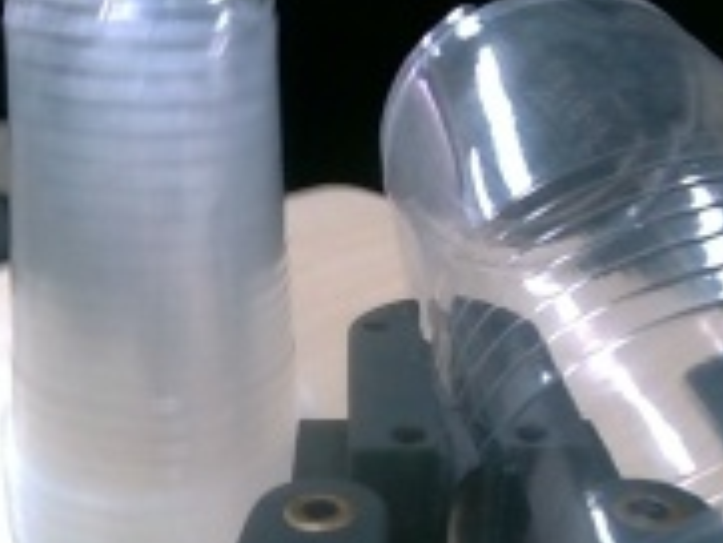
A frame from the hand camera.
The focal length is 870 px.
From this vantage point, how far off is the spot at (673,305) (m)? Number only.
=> 0.089
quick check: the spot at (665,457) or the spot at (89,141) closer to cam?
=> spot at (665,457)
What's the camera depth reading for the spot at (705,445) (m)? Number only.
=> 0.076
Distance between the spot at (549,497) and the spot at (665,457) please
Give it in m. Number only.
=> 0.011
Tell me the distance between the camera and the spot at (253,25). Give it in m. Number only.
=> 0.167
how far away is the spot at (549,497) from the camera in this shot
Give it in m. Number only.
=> 0.079
